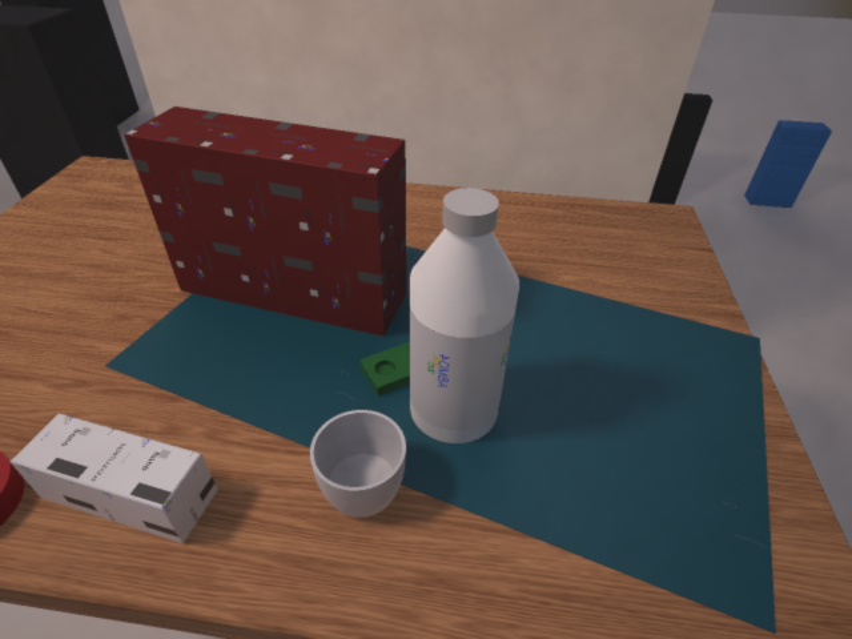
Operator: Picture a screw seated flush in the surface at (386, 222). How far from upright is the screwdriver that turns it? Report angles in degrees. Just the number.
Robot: 90
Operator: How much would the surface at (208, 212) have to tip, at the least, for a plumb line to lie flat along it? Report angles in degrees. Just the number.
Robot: 0
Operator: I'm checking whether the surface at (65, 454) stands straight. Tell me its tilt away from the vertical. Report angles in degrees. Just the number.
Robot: 90
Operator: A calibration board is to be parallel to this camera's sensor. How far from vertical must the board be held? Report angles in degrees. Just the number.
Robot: 42
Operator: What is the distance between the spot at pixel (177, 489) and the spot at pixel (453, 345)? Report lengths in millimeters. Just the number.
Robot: 178
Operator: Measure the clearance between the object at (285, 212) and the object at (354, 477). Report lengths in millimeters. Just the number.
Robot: 113
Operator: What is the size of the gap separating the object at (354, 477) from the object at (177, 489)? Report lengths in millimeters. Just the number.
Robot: 65
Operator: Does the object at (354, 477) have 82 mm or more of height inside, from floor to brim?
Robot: Nope
